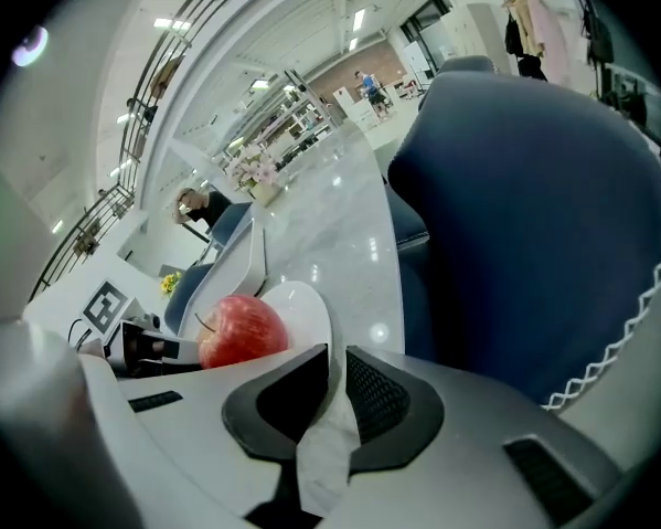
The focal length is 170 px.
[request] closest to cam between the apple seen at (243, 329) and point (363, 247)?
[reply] In the depth comparison of the apple seen at (243, 329) and point (363, 247), the closer one is the apple seen at (243, 329).
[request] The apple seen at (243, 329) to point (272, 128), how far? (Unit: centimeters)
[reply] The distance from the apple seen at (243, 329) to point (272, 128) is 289.8 centimeters.
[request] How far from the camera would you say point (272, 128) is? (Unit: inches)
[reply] From the lens, point (272, 128) is about 78.7 inches away.
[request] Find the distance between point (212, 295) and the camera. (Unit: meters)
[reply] Along the camera's viewing axis, point (212, 295) is 0.380 meters out.
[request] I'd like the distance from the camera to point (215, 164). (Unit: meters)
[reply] In camera coordinates, point (215, 164) has a depth of 2.366 meters.
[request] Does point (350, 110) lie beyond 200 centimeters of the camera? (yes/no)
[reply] Yes
